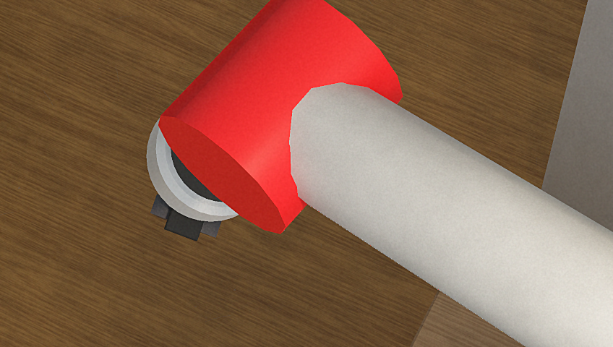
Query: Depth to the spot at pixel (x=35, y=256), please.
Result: ~218 centimeters
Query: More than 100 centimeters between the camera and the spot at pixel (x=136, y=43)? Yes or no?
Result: yes
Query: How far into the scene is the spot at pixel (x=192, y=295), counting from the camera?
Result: ~215 centimeters
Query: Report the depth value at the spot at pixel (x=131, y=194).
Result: ~221 centimeters
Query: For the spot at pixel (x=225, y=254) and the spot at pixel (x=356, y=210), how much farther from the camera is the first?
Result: ~136 centimeters
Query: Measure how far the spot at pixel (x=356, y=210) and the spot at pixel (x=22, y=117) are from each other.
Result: ~150 centimeters
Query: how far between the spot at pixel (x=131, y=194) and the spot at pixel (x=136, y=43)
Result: ~21 centimeters
